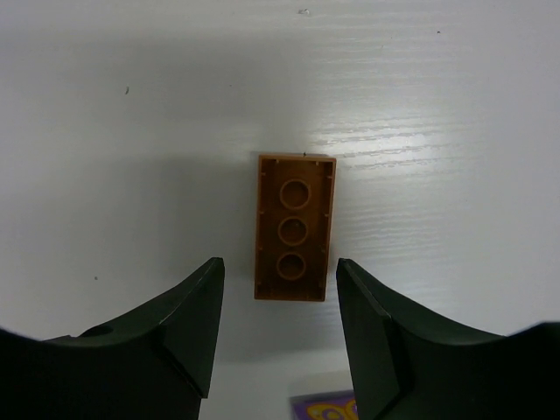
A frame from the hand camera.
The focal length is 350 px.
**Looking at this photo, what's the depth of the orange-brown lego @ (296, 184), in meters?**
About 0.145 m

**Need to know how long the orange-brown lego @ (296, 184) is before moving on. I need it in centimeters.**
About 6.4 cm

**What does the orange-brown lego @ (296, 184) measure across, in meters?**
About 0.031 m

